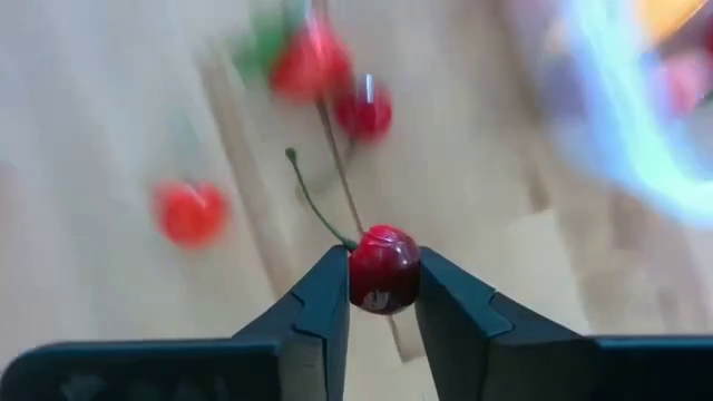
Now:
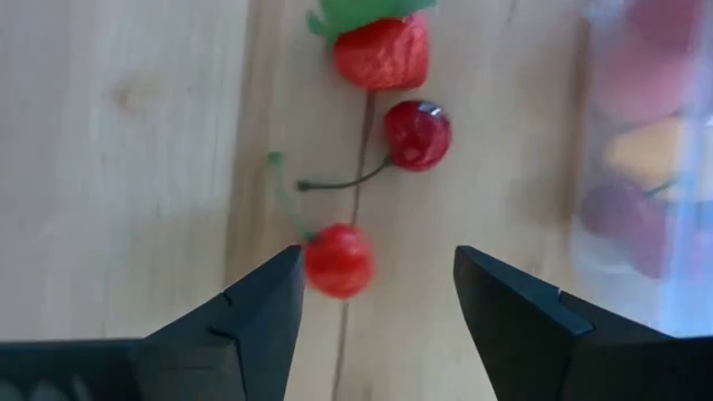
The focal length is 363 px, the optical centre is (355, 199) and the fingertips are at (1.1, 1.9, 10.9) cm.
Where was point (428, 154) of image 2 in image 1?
[377, 119]
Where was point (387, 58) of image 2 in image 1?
[308, 62]
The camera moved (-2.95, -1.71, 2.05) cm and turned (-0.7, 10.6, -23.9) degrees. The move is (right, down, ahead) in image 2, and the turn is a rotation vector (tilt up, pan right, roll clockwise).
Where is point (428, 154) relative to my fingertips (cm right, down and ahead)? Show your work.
In image 1: (377, 119)
Lens distortion: small
With the camera's turn undone = (377, 119) rotated by (0.7, -10.6, 23.9) degrees = (343, 117)
Parallax in x = 343 − 428 = -85 px
Pixels from centre = 343 − 355 = -12 px
Depth = (focal length × move right − pixels from centre × move ahead) ÷ parallax = (363 × (-2.95) − (-12) × 2.05) ÷ (-85) = (-1070.85 − (-24.6)) ÷ (-85) = -1046.25 ÷ (-85) = 12.3 cm
Right of the camera = (x − centre x) × depth ÷ focal length = (428 − 355) × 12.3 ÷ 363 = 2.5 cm
Down from the camera = (y − centre y) × depth ÷ focal length = (154 − 199) × 12.3 ÷ 363 = -1.5 cm
From the fingertips = (right, down, depth) − fingertips = (2.5, -1.5, 12.3) − (1.1, 1.9, 10.9) = (1.4, -3.4, 1.4) cm
Would the fingertips close on that exact spot? no
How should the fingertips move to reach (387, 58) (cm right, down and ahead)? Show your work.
In image 1: (308, 62)
Lens distortion: small
With the camera's turn undone = (308, 62) rotated by (0.7, -10.6, 23.9) degrees = (303, 32)
Parallax in x = 303 − 387 = -84 px
Pixels from centre = 303 − 355 = -52 px
Depth = (focal length × move right − pixels from centre × move ahead) ÷ parallax = (363 × (-2.95) − (-52) × 2.05) ÷ (-84) = (-1070.85 − (-106.6)) ÷ (-84) = -964.25 ÷ (-84) = 11.5 cm
Right of the camera = (x − centre x) × depth ÷ focal length = (387 − 355) × 11.5 ÷ 363 = 1.0 cm
Down from the camera = (y − centre y) × depth ÷ focal length = (58 − 199) × 11.5 ÷ 363 = -4.5 cm
From the fingertips = (right, down, depth) − fingertips = (1.0, -4.5, 11.5) − (1.1, 1.9, 10.9) = (-0.1, -6.4, 0.6) cm
Would the fingertips close on that exact spot? no
